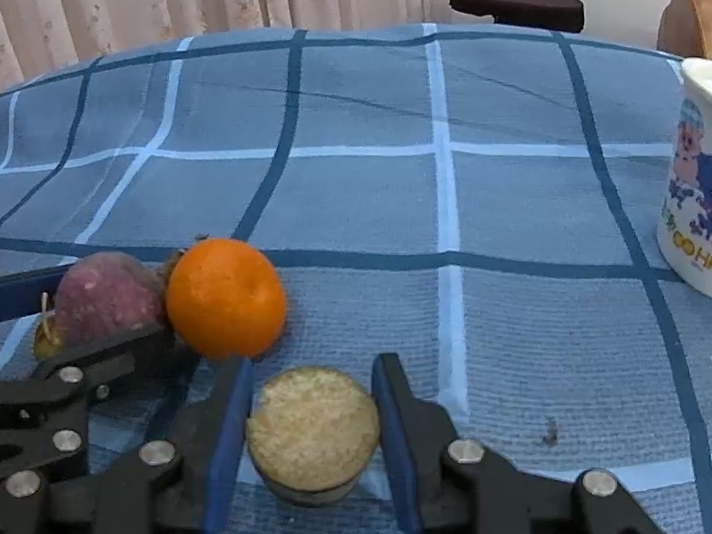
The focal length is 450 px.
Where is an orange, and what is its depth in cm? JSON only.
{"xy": [224, 296], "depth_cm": 15.5}
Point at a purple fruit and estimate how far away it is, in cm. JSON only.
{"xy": [105, 296], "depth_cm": 14.9}
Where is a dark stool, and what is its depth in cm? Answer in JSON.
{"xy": [516, 5], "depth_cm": 149.1}
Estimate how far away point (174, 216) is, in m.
0.258
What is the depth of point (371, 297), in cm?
19.0
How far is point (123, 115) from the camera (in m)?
0.354
